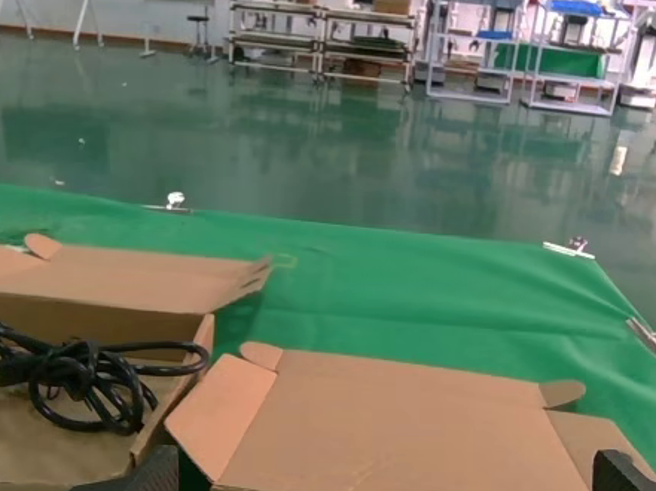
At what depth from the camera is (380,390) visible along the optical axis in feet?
1.583

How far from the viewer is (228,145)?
3817mm

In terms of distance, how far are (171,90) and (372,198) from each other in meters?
2.568

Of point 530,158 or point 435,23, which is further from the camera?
point 435,23

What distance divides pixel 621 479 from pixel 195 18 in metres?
6.434

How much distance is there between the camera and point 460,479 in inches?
14.49

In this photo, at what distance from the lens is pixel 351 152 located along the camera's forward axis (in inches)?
152.36

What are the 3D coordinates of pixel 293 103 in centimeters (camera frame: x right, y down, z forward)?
(-28.8, -121.0, 491.6)

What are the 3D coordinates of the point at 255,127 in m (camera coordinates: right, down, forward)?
(-0.523, -0.856, 4.194)

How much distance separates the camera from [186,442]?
36.0cm

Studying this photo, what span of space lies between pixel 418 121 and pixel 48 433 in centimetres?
455.6

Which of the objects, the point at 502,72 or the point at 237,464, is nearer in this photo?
the point at 237,464

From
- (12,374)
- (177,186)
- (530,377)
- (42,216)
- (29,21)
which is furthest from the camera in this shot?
(29,21)

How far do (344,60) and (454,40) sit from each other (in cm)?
111.1

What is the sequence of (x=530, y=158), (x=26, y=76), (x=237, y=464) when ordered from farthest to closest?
(x=26, y=76)
(x=530, y=158)
(x=237, y=464)

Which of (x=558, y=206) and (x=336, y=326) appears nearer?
(x=336, y=326)

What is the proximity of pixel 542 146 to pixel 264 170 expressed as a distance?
2.244m

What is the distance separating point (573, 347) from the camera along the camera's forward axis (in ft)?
1.947

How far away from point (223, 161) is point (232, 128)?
698 mm

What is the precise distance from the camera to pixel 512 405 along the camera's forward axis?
47.6cm

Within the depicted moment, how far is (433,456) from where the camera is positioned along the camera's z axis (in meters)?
0.394

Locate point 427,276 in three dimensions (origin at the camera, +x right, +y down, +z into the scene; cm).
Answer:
(12.6, 3.8, 73.3)

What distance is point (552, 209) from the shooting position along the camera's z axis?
3263mm
